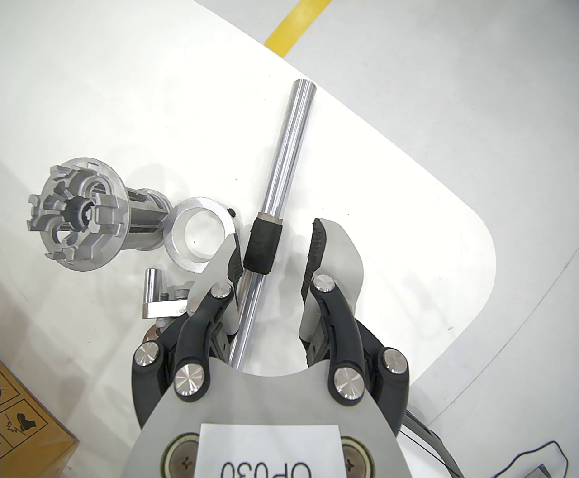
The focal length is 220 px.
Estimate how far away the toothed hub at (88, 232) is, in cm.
11.0
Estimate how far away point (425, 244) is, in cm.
13.8
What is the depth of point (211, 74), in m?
0.153
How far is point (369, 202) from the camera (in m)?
0.142
